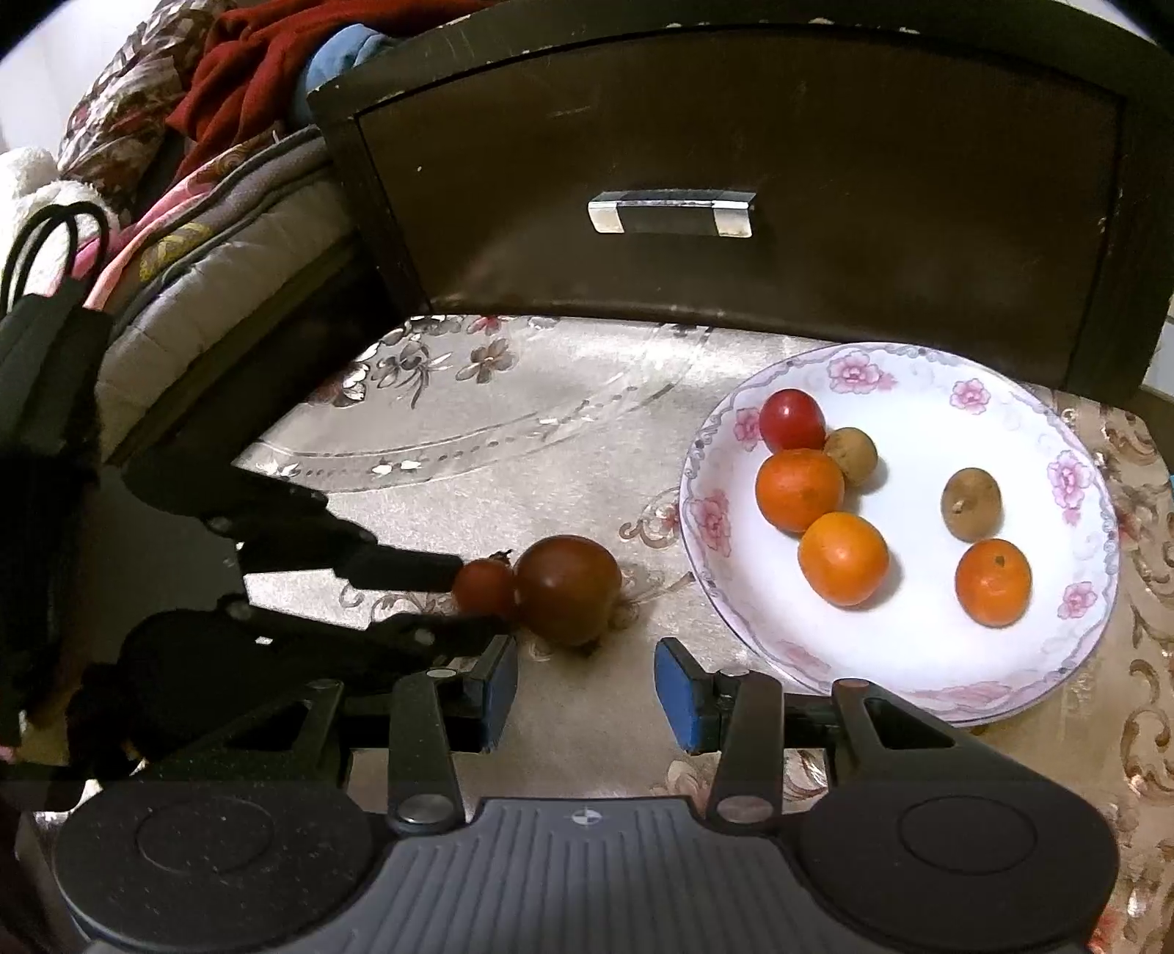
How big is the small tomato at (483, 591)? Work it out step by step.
Physical span ≈ 2.3 cm
Endpoints: (483, 558), (483, 616)
Apparent span = 616 - 558 = 58 px
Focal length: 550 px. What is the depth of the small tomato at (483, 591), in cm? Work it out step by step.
Distance = focal length * physical span / apparent span = 550 * 2.3 / 58 = 21.8 cm
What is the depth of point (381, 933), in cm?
3.6
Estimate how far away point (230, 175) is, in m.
0.29
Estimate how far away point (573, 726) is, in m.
0.19
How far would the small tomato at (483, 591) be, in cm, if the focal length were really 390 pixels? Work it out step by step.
Distance = focal length * physical span / apparent span = 390 * 2.3 / 58 = 15.5 cm
